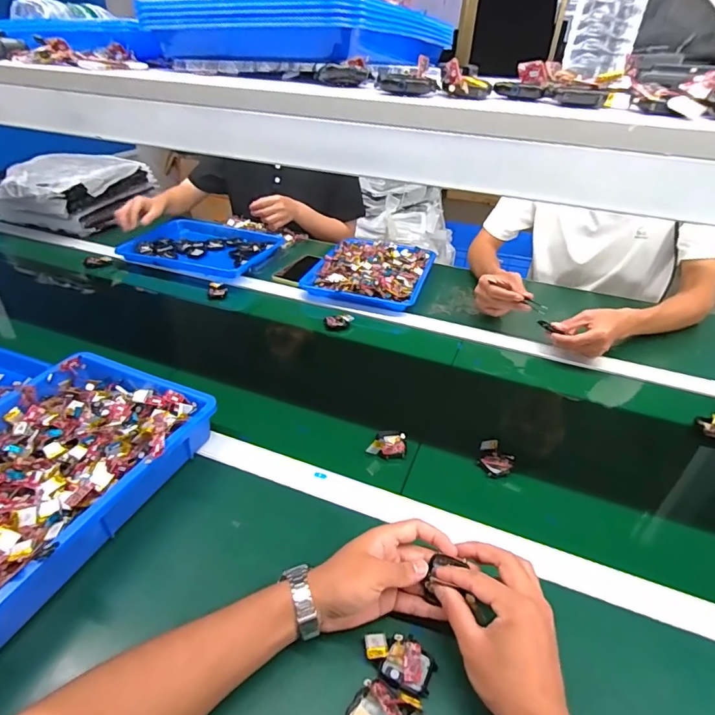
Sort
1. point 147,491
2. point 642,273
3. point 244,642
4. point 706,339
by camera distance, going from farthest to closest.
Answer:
point 642,273 > point 706,339 > point 147,491 > point 244,642

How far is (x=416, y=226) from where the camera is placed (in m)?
1.639

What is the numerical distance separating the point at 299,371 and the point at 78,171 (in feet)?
2.480

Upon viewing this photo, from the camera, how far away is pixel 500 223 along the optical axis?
1.061 m

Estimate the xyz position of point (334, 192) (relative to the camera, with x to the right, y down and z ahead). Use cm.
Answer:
(-6.1, -44.2, 122.4)

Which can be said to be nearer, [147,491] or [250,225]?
[147,491]

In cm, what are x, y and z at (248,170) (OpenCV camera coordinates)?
(-28.9, -49.5, 121.4)

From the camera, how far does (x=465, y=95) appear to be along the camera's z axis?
0.345 m

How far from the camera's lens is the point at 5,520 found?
1.430ft

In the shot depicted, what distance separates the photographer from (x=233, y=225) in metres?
1.218

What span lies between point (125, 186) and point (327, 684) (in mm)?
1228

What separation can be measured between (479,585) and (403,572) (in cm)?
6.6

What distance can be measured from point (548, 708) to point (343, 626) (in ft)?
0.563

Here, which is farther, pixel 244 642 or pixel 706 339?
pixel 706 339

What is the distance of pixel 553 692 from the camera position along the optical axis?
0.326 m

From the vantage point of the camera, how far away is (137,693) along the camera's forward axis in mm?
326

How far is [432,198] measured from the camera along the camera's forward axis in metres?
1.812

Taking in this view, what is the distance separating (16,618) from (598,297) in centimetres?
112.0

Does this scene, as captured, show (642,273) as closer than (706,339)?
No

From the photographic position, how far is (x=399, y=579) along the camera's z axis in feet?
1.315

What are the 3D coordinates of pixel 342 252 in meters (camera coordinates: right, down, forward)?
(-0.034, -0.242, 1.053)

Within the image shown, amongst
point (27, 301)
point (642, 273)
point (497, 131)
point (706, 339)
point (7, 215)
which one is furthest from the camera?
point (27, 301)

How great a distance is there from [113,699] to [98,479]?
223mm
